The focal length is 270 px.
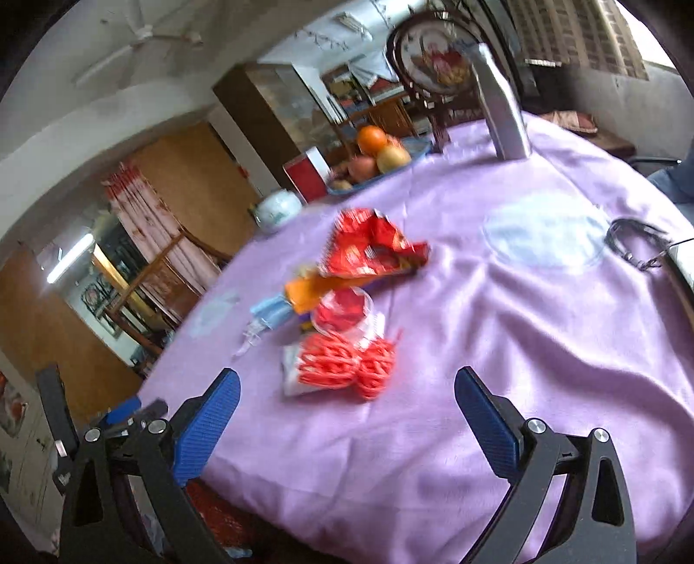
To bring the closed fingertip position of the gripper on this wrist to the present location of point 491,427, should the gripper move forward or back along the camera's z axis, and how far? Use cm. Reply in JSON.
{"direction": "back", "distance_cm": 5.7}

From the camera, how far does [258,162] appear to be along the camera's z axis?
7.990ft

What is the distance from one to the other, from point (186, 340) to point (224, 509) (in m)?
0.408

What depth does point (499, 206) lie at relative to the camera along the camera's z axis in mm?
280

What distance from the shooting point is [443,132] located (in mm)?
553

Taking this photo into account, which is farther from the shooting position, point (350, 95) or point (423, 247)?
point (350, 95)

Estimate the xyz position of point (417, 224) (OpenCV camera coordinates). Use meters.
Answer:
(0.094, -0.097, 0.346)

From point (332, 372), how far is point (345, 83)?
580.5 cm

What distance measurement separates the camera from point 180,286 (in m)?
1.000

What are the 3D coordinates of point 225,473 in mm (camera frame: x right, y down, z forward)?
(-110, 158, 180)

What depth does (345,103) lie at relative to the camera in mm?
4413

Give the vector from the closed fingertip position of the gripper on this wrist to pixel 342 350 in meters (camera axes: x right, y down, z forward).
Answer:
(-0.006, 0.004, 0.064)

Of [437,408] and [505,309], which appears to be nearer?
[437,408]

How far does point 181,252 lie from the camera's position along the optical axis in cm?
177.0

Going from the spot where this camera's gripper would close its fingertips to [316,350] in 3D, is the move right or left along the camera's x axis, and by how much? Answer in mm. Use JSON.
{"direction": "left", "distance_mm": 25}

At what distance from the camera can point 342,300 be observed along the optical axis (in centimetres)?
24.5

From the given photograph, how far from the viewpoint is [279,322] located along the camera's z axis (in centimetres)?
34.0

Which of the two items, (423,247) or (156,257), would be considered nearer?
(423,247)

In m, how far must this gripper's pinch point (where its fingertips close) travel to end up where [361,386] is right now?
0.063

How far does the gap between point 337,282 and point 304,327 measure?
0.064 metres

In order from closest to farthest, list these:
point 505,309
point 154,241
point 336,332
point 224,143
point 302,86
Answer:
point 505,309
point 336,332
point 154,241
point 224,143
point 302,86

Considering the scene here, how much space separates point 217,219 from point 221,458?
2.423m

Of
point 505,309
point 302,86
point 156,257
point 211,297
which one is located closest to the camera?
point 505,309

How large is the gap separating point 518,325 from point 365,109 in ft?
4.385

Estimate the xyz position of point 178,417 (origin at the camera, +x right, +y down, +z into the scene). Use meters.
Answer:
(-0.057, 0.041, 0.069)

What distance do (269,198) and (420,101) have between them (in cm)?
48.1

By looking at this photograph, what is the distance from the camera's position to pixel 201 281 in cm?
190.7
